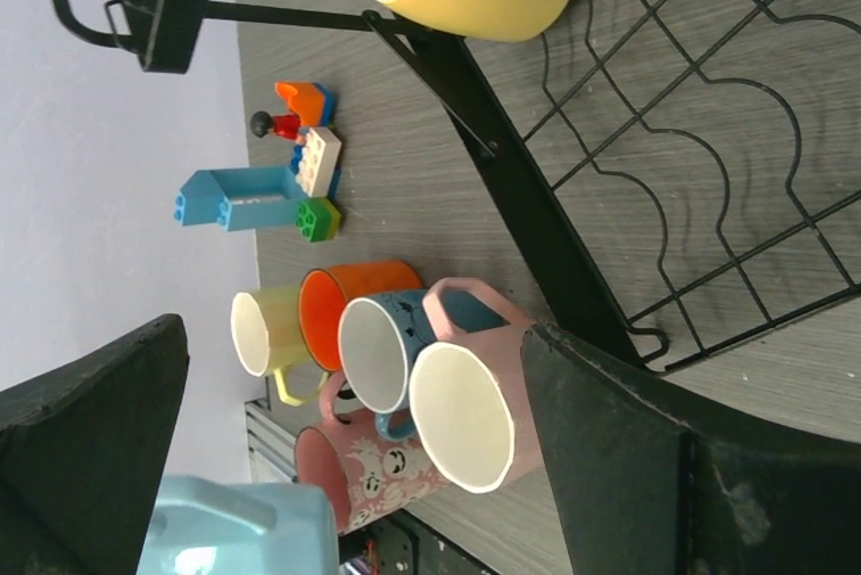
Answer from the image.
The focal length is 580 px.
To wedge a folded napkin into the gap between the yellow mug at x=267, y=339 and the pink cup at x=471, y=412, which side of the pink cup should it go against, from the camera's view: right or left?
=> left
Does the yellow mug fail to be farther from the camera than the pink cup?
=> no
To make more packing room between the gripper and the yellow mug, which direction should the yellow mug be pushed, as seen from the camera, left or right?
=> left
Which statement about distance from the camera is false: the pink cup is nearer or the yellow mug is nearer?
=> the yellow mug is nearer
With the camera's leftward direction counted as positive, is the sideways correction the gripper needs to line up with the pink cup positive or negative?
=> negative
